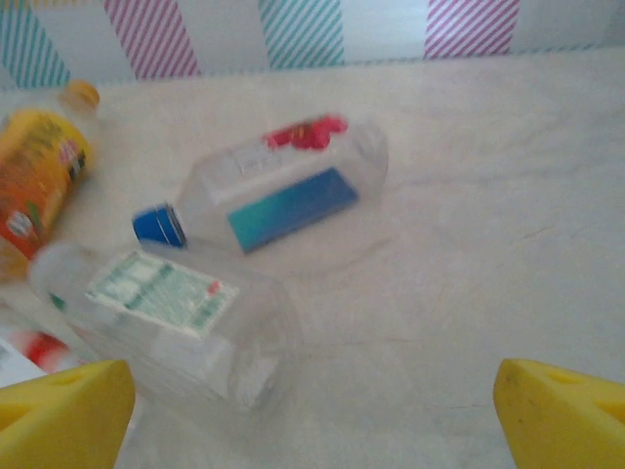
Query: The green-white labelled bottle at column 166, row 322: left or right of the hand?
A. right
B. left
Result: B.
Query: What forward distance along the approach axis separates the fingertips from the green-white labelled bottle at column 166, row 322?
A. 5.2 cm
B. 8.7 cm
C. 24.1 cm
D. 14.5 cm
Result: A.
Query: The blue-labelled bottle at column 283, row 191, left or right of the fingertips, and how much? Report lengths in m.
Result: 0.017 m to the left
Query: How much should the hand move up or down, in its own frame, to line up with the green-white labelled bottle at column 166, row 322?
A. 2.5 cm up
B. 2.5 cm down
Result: B.
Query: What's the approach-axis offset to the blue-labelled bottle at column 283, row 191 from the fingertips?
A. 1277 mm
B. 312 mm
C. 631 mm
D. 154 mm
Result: D.
